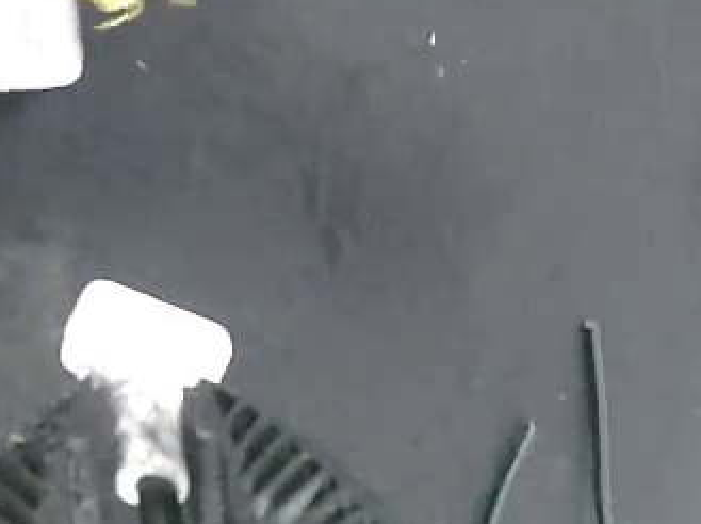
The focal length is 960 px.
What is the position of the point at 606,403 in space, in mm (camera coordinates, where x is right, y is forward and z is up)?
(78, 314, -44)

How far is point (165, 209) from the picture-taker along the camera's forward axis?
22.2cm

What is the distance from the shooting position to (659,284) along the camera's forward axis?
0.316 m

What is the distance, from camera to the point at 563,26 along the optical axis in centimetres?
27.5

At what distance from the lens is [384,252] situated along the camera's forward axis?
0.846 ft

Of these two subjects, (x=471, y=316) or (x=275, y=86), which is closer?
(x=275, y=86)

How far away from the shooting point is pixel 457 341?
27.7 centimetres

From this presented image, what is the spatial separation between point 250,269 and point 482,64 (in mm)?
84

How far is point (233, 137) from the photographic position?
0.747 feet

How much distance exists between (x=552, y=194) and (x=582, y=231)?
1.7 cm

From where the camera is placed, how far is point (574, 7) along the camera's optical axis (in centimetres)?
27.6

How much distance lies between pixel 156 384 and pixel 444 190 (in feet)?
0.499

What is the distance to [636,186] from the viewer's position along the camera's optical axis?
0.992 ft

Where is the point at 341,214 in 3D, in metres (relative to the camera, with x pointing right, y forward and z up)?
(-0.002, 0.248, 0.012)

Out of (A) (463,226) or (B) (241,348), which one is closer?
(B) (241,348)

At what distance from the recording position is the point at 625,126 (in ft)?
0.967

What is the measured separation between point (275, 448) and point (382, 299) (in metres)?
0.150

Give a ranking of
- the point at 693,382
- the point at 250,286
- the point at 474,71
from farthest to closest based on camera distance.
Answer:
the point at 693,382 → the point at 474,71 → the point at 250,286

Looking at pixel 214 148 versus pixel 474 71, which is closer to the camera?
pixel 214 148

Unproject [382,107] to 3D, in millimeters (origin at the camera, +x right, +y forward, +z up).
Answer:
(8, 249, 39)

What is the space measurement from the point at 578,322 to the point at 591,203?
0.036m

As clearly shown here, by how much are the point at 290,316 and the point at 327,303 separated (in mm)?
11

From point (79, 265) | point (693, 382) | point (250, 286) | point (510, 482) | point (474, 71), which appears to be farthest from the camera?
point (693, 382)
